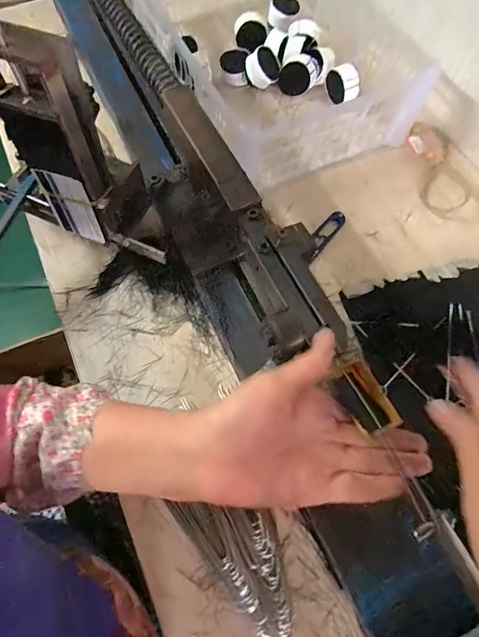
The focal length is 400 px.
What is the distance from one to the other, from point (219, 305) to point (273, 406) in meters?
0.208

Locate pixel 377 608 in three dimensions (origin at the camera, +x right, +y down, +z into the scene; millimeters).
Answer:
(110, 234, 339)

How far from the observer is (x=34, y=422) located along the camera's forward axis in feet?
0.927

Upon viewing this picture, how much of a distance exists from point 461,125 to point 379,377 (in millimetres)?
401

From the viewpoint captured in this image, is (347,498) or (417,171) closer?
(347,498)

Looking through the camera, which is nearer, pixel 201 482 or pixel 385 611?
pixel 201 482

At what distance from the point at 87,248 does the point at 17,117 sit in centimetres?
20.5

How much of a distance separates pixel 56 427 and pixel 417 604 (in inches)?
12.37

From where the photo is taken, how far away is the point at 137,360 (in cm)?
44.7

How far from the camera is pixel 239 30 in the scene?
604 millimetres

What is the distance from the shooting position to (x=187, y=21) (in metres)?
0.650

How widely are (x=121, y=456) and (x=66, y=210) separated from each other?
0.251 meters

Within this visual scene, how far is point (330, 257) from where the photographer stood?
0.506 metres

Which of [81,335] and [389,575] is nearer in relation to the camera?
[389,575]

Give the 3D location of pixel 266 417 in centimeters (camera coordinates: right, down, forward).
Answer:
(1.6, 6.2, 25.6)

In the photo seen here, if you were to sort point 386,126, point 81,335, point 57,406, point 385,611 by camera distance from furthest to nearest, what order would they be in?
1. point 386,126
2. point 81,335
3. point 385,611
4. point 57,406

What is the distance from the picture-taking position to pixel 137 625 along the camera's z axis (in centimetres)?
28.5

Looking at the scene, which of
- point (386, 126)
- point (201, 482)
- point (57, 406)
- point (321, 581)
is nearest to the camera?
point (201, 482)

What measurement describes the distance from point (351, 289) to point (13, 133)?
39.0 cm

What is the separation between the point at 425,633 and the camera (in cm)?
32.5

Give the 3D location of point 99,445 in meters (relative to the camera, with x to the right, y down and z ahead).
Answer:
(-0.099, 0.089, 0.278)

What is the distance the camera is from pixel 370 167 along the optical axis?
56.4 centimetres

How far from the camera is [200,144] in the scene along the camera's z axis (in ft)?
1.323
